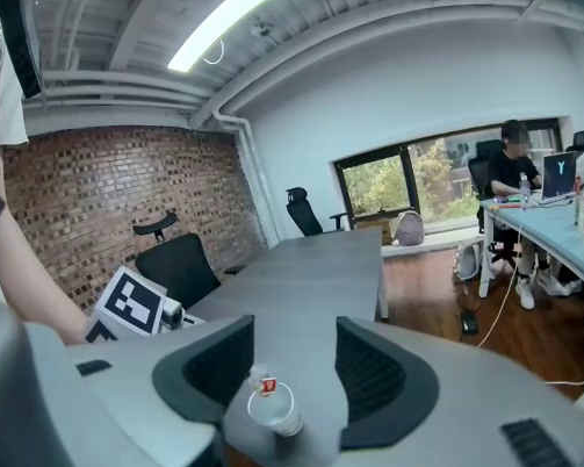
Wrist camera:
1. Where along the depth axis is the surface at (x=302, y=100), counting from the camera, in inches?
Approx. 75.8 in.
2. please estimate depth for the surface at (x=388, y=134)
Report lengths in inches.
Approx. 66.9 in.
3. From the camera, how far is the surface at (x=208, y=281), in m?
Approx. 1.252 m.
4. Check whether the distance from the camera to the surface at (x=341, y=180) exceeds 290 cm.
No.
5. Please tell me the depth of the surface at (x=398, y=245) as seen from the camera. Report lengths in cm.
Approx. 201.1 cm.
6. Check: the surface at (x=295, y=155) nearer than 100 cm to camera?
No.
